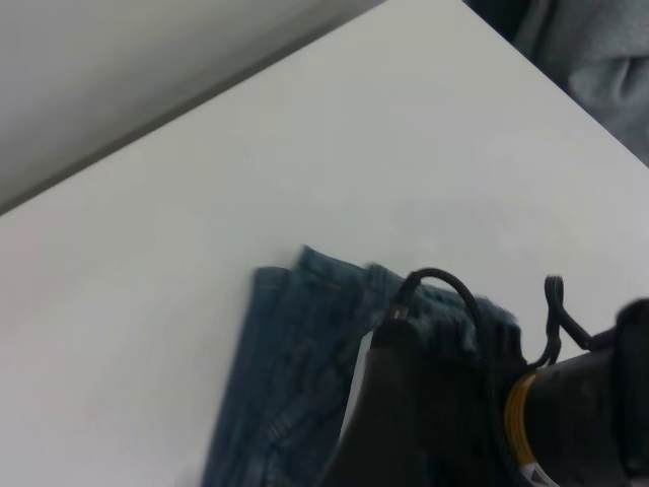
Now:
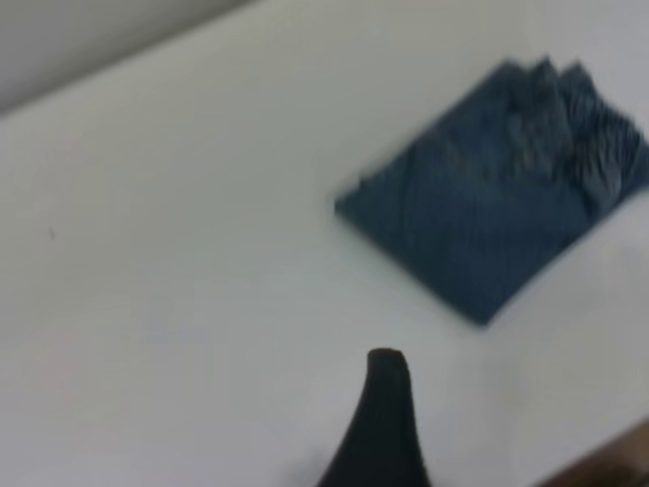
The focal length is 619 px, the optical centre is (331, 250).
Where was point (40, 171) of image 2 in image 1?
out of view
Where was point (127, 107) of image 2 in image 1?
out of view
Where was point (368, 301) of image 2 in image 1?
out of view
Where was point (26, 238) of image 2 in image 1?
out of view
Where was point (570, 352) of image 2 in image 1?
out of view
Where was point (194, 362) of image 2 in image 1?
out of view
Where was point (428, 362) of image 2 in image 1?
out of view
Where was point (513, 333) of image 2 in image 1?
out of view
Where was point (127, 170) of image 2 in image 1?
out of view
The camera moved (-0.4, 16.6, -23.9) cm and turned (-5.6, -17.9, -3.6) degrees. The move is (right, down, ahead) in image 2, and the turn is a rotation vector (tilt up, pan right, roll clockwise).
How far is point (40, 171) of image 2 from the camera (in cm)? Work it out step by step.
Match in image 1: out of view, so can't triangulate
Estimated depth ≈ 60.8 cm
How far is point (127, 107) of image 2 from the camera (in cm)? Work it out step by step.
Match in image 1: out of view, so can't triangulate
Estimated depth ≈ 63.9 cm
